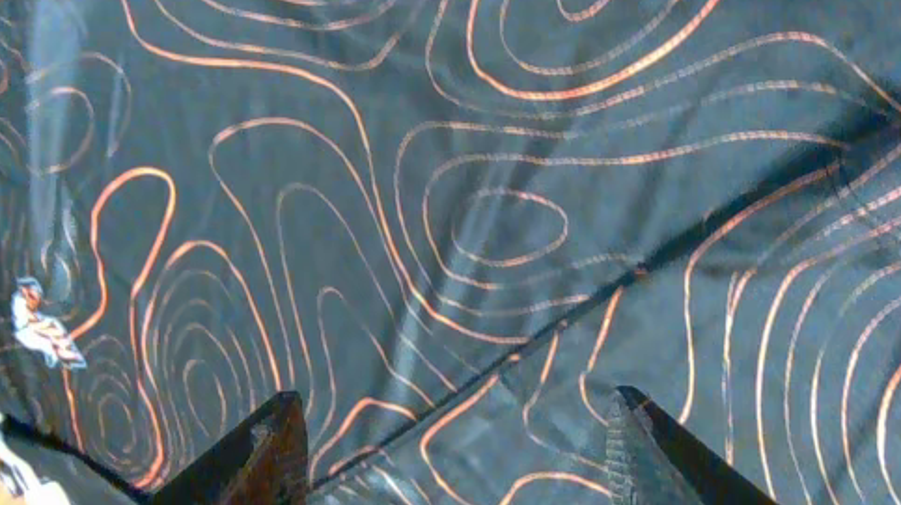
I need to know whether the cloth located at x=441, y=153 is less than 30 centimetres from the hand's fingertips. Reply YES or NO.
YES
